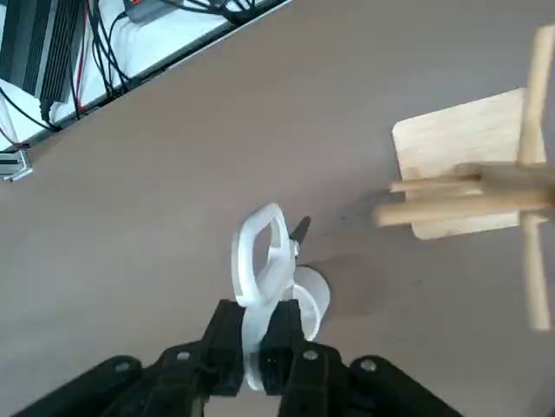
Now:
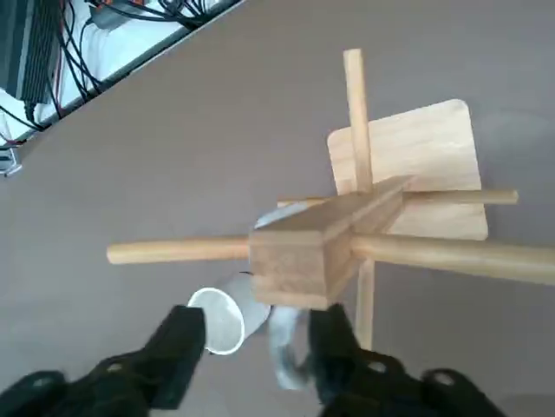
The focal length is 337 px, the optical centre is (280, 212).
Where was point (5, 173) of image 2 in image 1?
[11, 178]
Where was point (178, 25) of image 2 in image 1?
[222, 19]
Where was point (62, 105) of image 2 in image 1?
[82, 104]
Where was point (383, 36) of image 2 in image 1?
[446, 30]
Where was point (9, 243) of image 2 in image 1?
[15, 253]
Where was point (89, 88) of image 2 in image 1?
[116, 84]
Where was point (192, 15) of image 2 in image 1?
[238, 9]
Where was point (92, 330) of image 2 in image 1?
[119, 339]
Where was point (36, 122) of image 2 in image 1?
[51, 122]
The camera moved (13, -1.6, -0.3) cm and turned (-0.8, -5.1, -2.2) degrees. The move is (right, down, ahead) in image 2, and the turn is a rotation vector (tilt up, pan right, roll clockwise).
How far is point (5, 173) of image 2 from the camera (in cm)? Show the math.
In image 1: (11, 178)
Lens distortion: small
With the camera's turn undone = (11, 178) rotated by (0.8, 5.1, 2.2) degrees = (58, 166)
Disparity in x = 58 − 5 = 53 px
Pixels from centre = 58 − 280 = -222 px
Depth = (focal length × move right − pixels from centre × move ahead) ÷ disparity = (337 × 13 − (-222) × (-0.3)) ÷ 53 = (4381 − 66.6) ÷ 53 = 4314.4 ÷ 53 = 81.4 cm
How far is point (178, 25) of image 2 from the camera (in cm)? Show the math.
In image 1: (222, 19)
Lens distortion: small
With the camera's turn undone = (222, 19) rotated by (0.8, 5.1, 2.2) degrees = (260, 13)
Disparity in x = 260 − 178 = 82 px
Pixels from centre = 260 − 280 = -20 px
Depth = (focal length × move right − pixels from centre × move ahead) ÷ disparity = (337 × 13 − (-20) × (-0.3)) ÷ 82 = (4381 − 6) ÷ 82 = 4375 ÷ 82 = 53.4 cm
